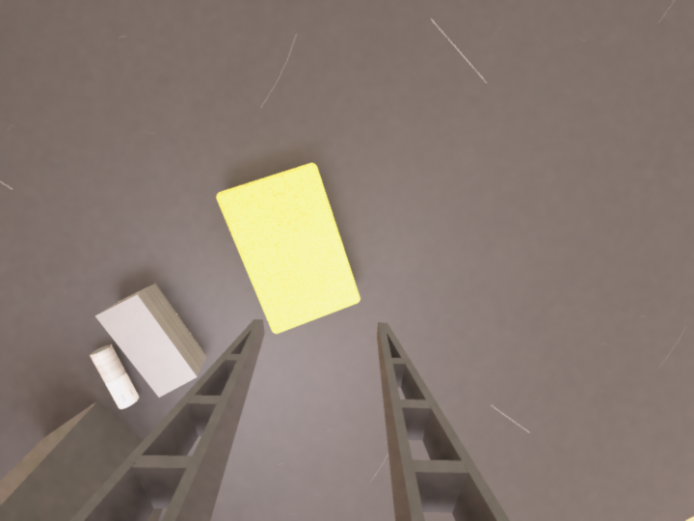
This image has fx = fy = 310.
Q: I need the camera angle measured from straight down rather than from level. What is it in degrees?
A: 16
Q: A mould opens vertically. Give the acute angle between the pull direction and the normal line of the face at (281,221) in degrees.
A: 0
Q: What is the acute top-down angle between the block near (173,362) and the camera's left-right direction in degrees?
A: 64
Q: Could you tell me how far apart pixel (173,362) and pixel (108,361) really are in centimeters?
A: 5.5
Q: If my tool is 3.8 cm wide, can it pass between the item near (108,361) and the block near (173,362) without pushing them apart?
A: no
